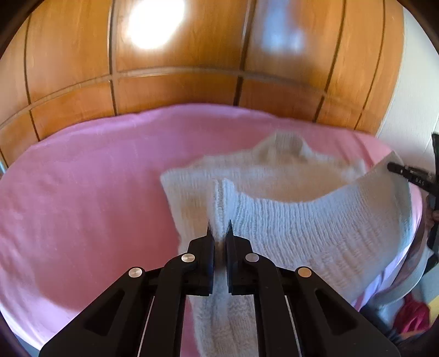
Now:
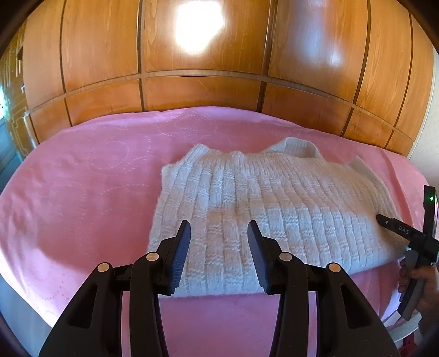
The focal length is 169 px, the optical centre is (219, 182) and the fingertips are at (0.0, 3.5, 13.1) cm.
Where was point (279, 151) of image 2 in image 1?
[269, 147]
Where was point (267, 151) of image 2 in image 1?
[259, 148]
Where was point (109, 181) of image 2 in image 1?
[102, 199]
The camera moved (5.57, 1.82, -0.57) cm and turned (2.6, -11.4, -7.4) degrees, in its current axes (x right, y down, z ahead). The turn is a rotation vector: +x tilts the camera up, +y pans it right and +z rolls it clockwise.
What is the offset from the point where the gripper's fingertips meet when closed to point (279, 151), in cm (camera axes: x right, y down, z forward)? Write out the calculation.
In image 1: (269, 147)
Lens distortion: small
With the camera's turn undone = (269, 147) rotated by (-2.6, 11.4, 7.4) degrees = (312, 162)
Disparity in x = 312 - 279 = 33 px
Pixels from centre = 312 - 219 = 93 px
Depth = (focal length * move right - pixels from centre * move ahead) / disparity = (169 * 5.57 - 93 * (-0.57)) / 33 = (941.33 - (-53.01)) / 33 = 994.34 / 33 = 30.1 cm
Right of the camera: about 11.4 cm
Down from the camera: about -6.0 cm
From the fingertips = (right, down, depth) - fingertips = (11.4, -6.0, 30.1) - (0.0, 3.5, 13.1) = (11.4, -9.5, 17.0) cm
Between the fingers? no
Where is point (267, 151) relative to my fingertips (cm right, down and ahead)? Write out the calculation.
In image 1: (259, 148)
Lens distortion: small
With the camera's turn undone = (259, 148) rotated by (-2.6, 11.4, 7.4) degrees = (300, 162)
Disparity in x = 300 - 267 = 33 px
Pixels from centre = 300 - 219 = 81 px
Depth = (focal length * move right - pixels from centre * move ahead) / disparity = (169 * 5.57 - 81 * (-0.57)) / 33 = (941.33 - (-46.17)) / 33 = 987.5 / 33 = 29.9 cm
Right of the camera: about 9.0 cm
Down from the camera: about -5.8 cm
From the fingertips = (right, down, depth) - fingertips = (9.0, -5.8, 29.9) - (0.0, 3.5, 13.1) = (9.0, -9.3, 16.8) cm
Between the fingers? no
